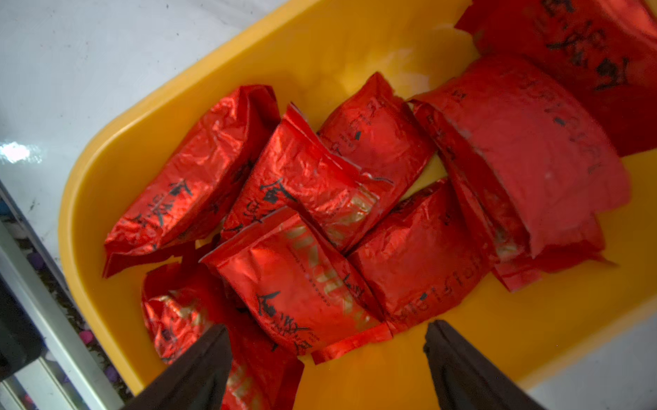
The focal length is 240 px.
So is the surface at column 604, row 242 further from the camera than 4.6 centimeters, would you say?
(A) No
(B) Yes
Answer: (B) Yes
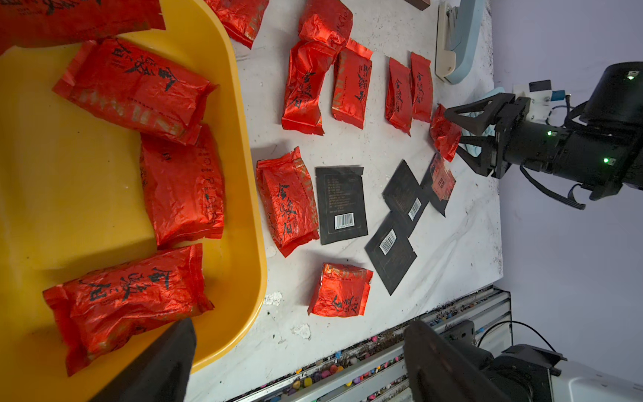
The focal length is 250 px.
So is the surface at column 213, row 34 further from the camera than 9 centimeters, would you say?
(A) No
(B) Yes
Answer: (B) Yes
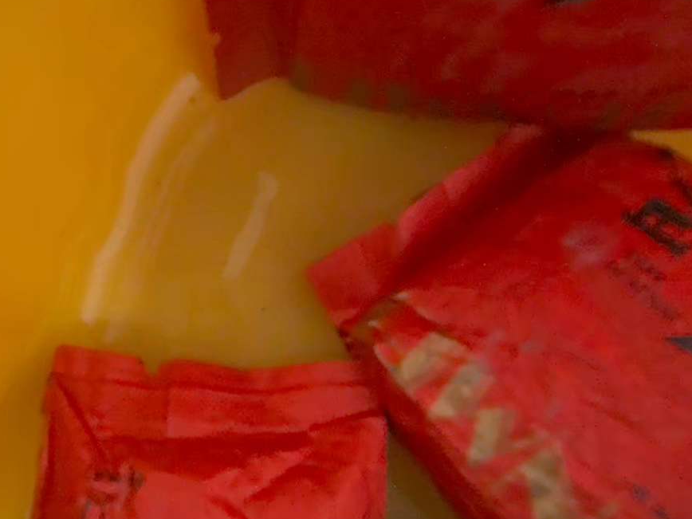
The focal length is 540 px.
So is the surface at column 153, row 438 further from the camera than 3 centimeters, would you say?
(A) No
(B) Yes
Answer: (B) Yes
